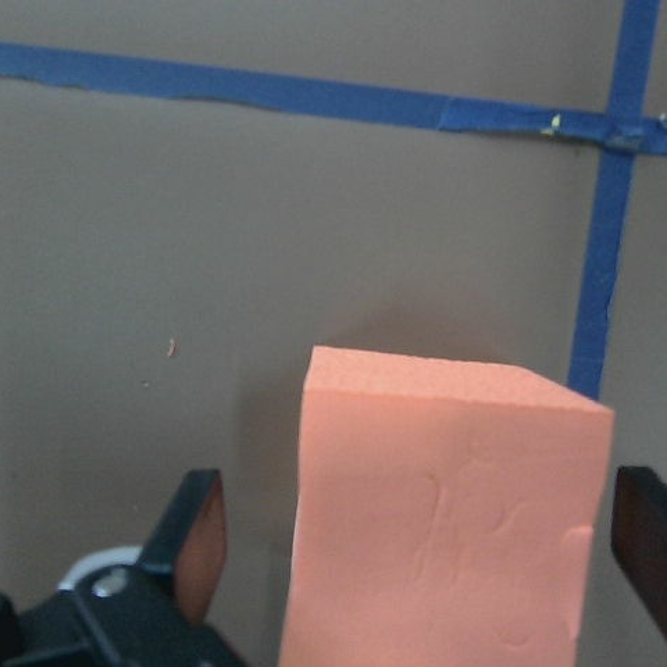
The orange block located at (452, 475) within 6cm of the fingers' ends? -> yep
